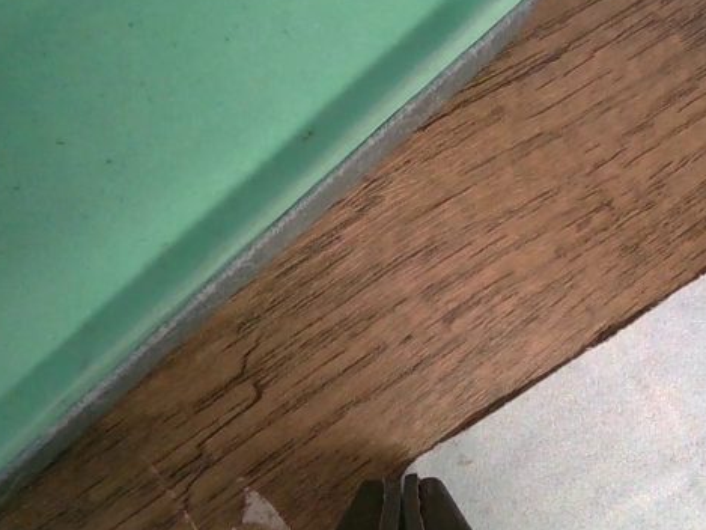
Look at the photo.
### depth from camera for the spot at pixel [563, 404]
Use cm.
The spot at pixel [563, 404] sits about 10.0cm away.

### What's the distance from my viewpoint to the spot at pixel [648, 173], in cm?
Around 10.8cm.

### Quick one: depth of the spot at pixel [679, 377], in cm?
Looks like 10.2cm.

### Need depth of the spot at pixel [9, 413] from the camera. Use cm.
Roughly 9.3cm.

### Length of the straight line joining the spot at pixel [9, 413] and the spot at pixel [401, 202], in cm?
7.1cm or so.

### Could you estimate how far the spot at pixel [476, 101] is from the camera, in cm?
It's 10.8cm away.

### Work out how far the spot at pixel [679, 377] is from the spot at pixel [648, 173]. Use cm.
Straight line: 3.8cm.

